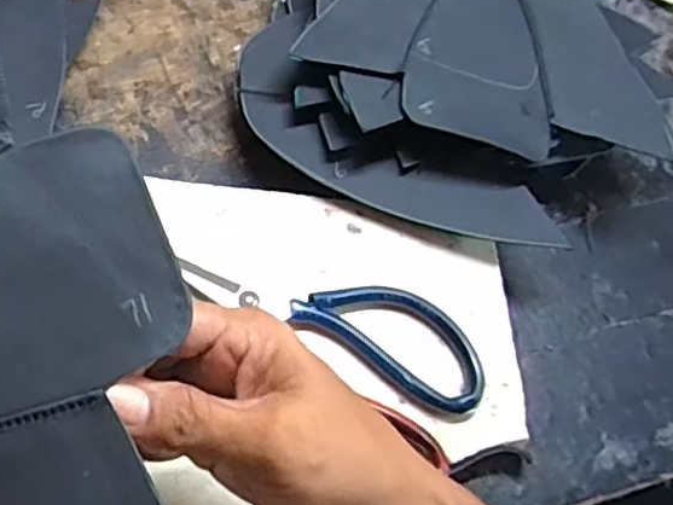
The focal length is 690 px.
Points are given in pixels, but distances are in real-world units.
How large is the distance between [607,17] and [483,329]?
236 mm

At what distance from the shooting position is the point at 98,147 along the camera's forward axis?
236 millimetres

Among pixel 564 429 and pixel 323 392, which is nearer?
pixel 323 392

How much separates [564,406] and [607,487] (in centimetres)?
4.2

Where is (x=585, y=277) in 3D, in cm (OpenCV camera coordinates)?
(14.9, 1.1, 47.5)

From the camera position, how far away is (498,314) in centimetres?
42.3

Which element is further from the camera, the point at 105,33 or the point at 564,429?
the point at 105,33

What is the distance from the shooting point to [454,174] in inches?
17.39

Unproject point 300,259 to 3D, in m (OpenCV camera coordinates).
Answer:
(-0.023, 0.002, 0.404)

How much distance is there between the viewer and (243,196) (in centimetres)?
41.8

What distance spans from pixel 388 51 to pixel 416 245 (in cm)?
12.1

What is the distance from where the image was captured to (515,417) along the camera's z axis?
39.3cm

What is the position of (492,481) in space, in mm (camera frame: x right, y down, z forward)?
(74, 113, 393)

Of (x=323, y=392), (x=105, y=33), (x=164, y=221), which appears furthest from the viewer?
(x=105, y=33)

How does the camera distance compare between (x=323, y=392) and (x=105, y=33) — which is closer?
(x=323, y=392)

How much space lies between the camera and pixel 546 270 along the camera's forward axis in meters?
0.47

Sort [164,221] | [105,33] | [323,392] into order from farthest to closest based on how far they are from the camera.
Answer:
[105,33], [164,221], [323,392]

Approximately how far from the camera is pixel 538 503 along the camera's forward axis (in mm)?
397

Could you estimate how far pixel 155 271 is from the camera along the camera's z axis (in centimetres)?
23.7

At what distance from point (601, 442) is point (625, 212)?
0.535 feet

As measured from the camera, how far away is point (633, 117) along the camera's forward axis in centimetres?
46.5

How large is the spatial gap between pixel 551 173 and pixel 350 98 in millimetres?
167

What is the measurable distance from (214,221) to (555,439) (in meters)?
0.22
